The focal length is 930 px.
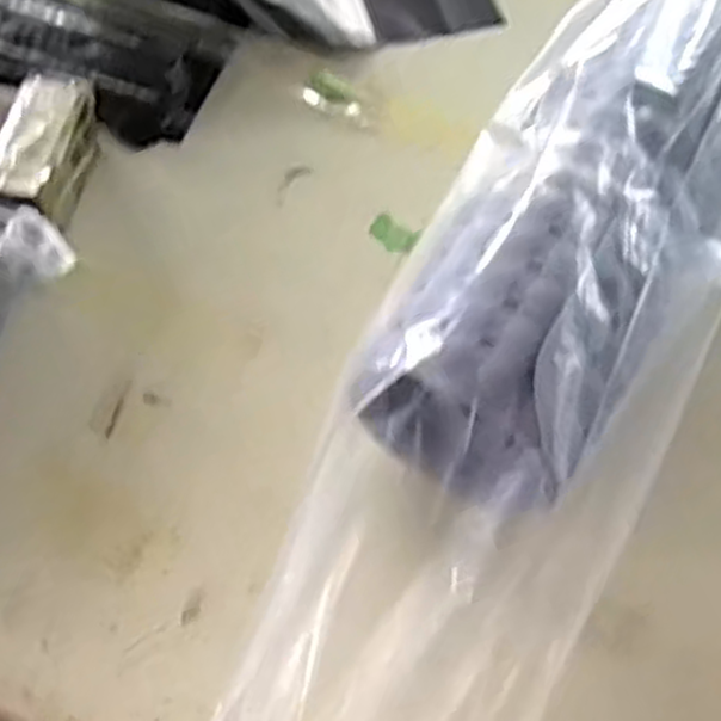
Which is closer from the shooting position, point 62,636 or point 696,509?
point 62,636

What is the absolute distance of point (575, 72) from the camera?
0.55m

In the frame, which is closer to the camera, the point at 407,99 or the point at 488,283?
the point at 488,283

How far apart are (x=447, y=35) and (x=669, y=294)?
30.6 centimetres

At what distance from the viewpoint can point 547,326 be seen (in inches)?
19.01

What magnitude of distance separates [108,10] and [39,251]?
0.23m

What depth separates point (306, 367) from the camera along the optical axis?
59.6 centimetres

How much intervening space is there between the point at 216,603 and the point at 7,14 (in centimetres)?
45.6

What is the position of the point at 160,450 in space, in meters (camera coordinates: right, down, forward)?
(-0.123, 0.055, 0.564)

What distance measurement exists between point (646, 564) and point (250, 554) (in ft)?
0.76

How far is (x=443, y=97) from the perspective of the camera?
2.332 feet

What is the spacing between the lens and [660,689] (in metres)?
0.52

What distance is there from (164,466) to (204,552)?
0.06m

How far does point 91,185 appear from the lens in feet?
2.12

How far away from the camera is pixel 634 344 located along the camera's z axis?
0.51 m

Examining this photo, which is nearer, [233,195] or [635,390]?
[635,390]

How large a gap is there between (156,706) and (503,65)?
20.41 inches

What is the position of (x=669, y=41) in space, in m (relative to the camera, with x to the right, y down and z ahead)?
(0.176, -0.182, 0.560)

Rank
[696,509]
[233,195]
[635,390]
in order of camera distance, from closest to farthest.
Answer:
1. [635,390]
2. [696,509]
3. [233,195]

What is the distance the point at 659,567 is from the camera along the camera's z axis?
1.813 feet

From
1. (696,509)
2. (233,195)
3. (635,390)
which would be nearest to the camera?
(635,390)

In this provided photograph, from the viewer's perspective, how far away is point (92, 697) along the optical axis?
1.611 feet

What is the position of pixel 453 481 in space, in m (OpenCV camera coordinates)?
(0.046, 0.060, 0.463)
